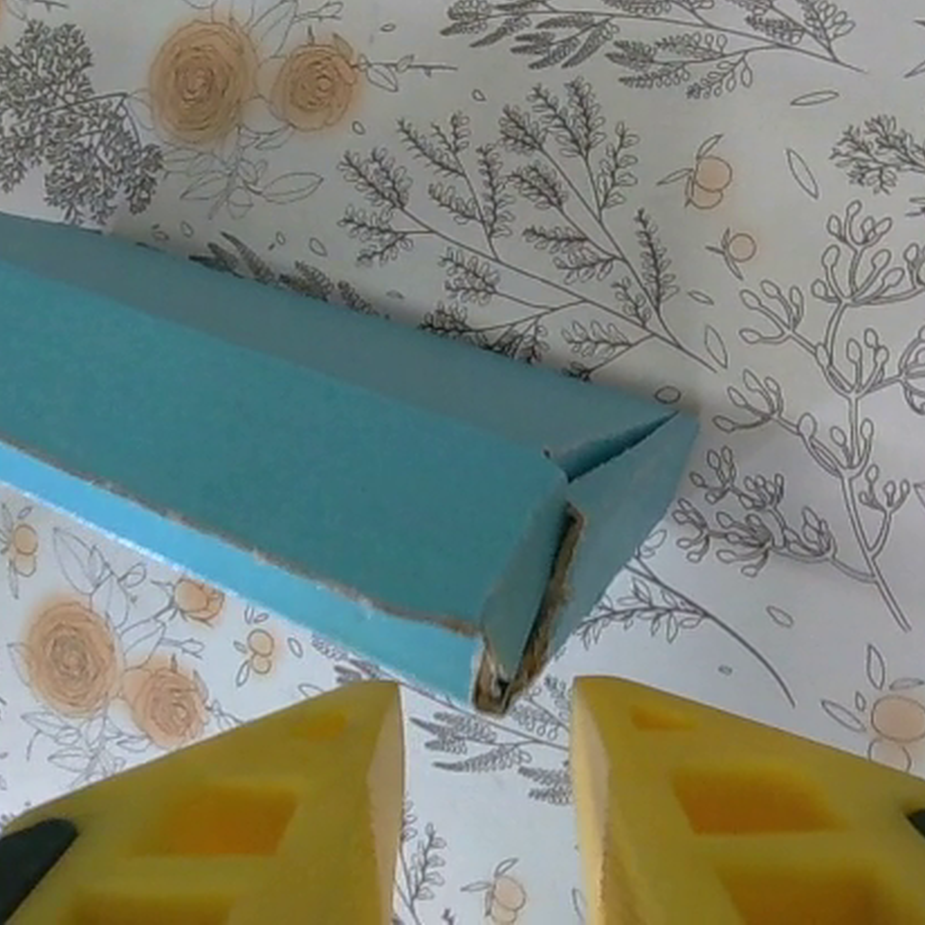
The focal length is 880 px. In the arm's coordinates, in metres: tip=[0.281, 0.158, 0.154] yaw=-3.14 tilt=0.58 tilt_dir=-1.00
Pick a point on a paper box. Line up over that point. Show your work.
Paper box: pixel (432, 499)
Spot straight below the gripper: (501, 704)
Error right in the picture: about -0.007 m
Error up in the picture: about 0.023 m
Picture right, in the arm's axes = (cos(yaw), sin(yaw)) = (cos(-3.14), sin(-3.14)) = (-1.000, -0.002)
Picture up, in the arm's axes = (-sin(yaw), cos(yaw)) = (0.002, -1.000)
Move = error right * picture right + error up * picture up = -0.007 * (-1.000, -0.002) + 0.023 * (0.002, -1.000) = (0.007, -0.023) m
Target = tip + move = (0.281, 0.158) + (0.007, -0.023) = (0.288, 0.135) m
Distance to move = sqrt(0.007^2 + (-0.023)^2) = 0.024 m
Lined up before the move (within 0.02 m)? 0.024 >= 0.02, so no
